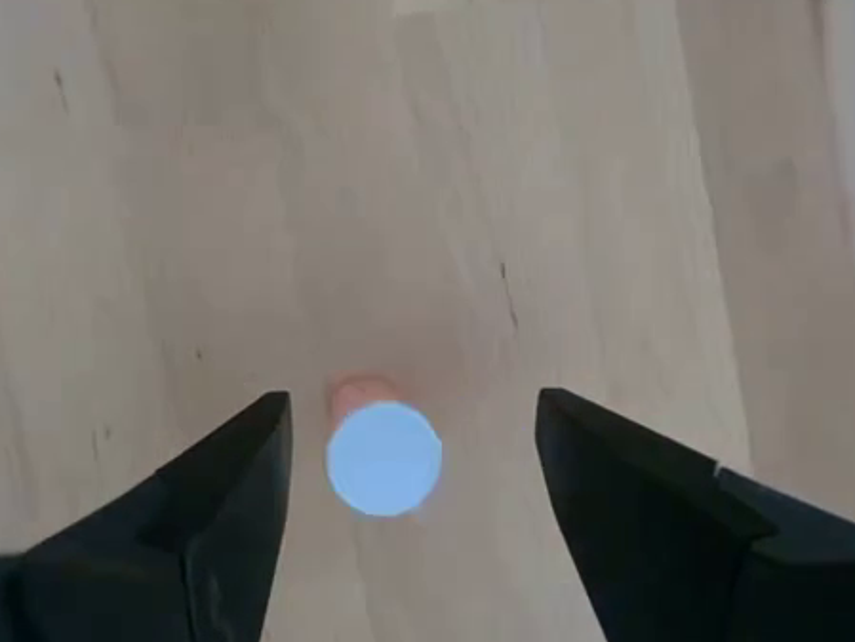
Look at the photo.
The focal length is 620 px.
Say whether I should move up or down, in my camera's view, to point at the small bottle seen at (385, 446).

down

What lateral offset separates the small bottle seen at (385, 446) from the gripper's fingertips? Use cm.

left: 0.6

